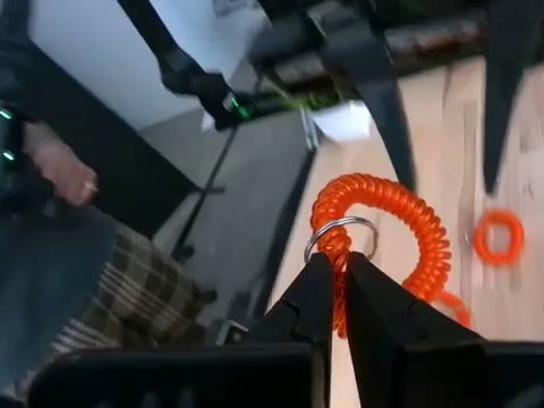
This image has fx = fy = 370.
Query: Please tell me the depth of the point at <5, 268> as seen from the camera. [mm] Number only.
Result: 705
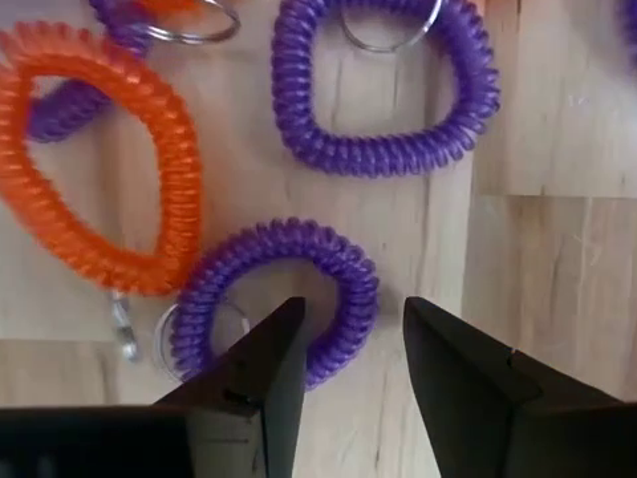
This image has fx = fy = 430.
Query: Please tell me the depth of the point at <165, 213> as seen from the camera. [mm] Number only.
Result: 97
